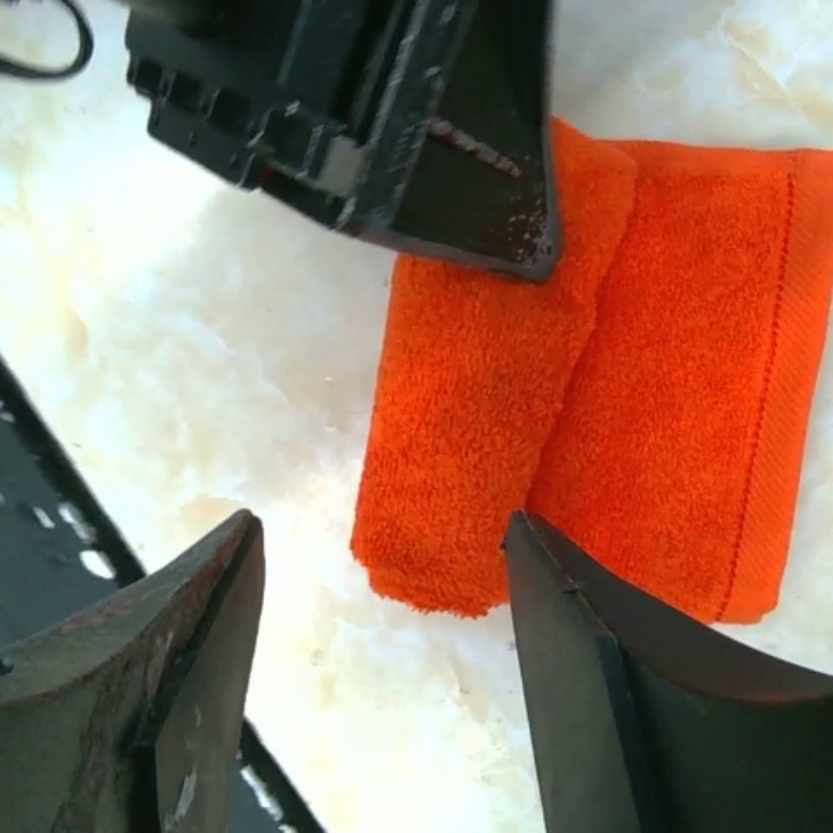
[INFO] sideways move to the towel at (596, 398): right 0.056 m
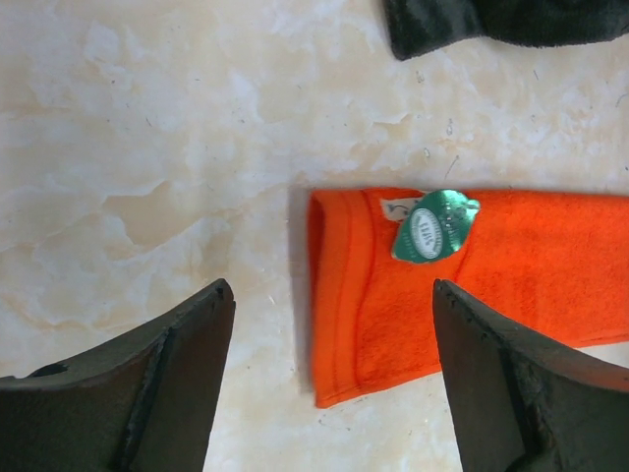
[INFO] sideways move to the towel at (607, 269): right 0.225 m
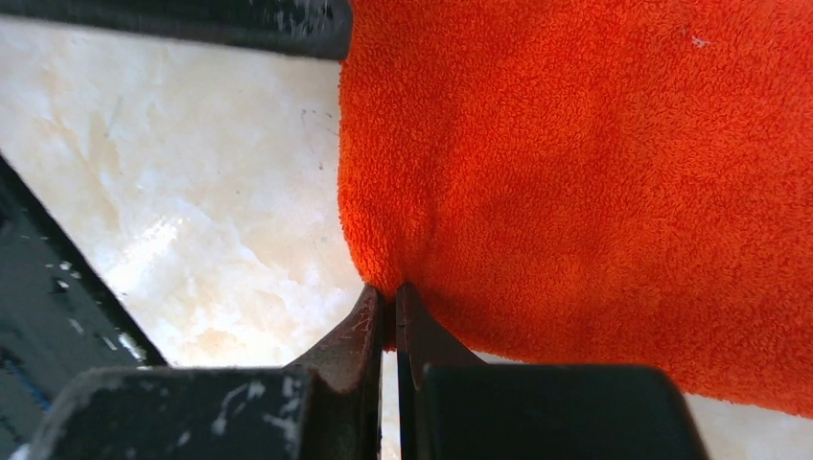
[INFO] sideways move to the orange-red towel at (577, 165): right 0.056 m
